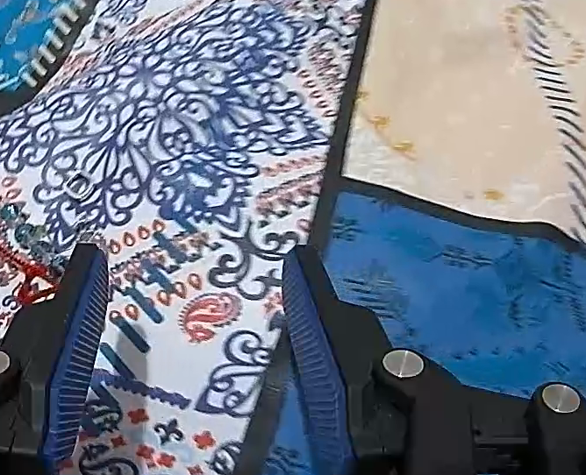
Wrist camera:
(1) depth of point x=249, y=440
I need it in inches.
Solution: 5.1 in
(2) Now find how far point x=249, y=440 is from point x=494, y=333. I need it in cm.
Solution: 7.9 cm
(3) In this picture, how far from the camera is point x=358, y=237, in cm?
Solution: 17.1 cm
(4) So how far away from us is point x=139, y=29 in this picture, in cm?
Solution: 26.8 cm
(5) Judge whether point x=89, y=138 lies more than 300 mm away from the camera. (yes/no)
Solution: No
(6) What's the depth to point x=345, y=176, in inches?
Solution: 7.4 in
